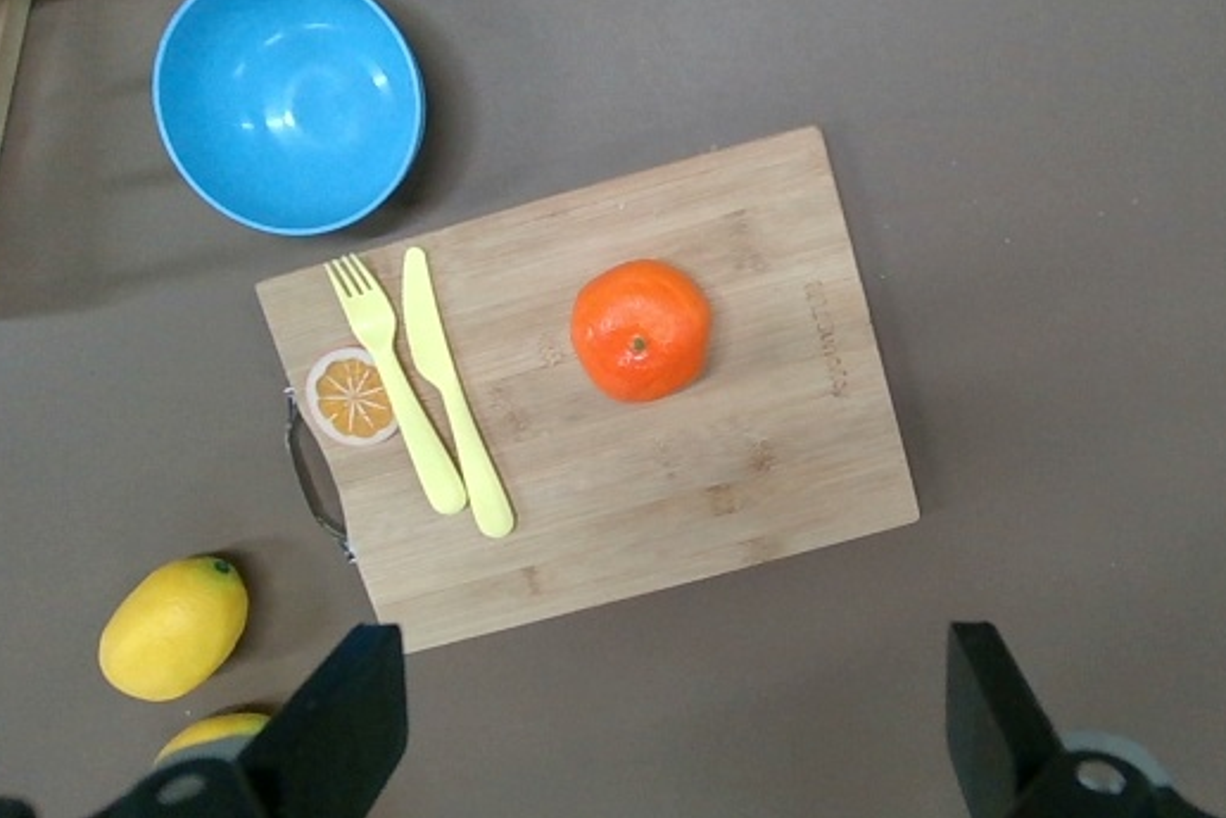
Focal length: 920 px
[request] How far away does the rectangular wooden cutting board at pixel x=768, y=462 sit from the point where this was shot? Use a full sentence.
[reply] The camera sees the rectangular wooden cutting board at pixel x=768, y=462 at a depth of 53.7 centimeters.
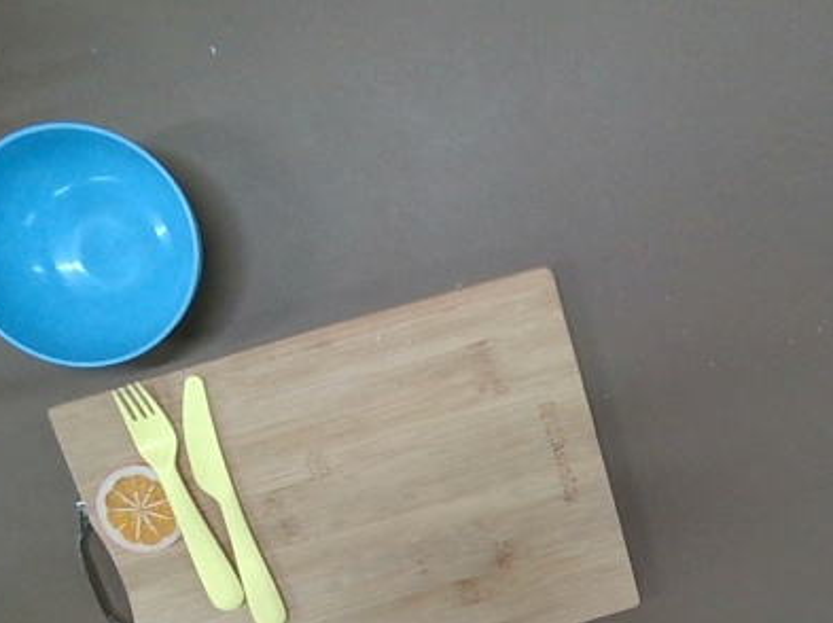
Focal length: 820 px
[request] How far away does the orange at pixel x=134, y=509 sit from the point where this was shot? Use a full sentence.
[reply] The camera sees the orange at pixel x=134, y=509 at a depth of 52.6 centimeters.
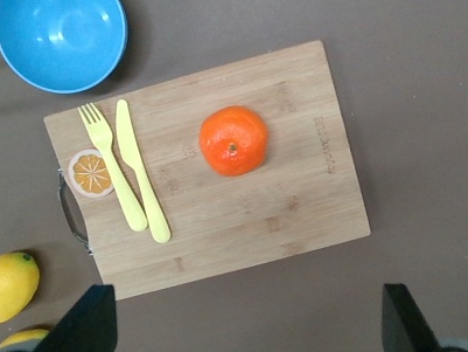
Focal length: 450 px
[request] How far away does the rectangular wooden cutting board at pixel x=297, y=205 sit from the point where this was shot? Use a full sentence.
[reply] The camera sees the rectangular wooden cutting board at pixel x=297, y=205 at a depth of 53.5 centimeters.
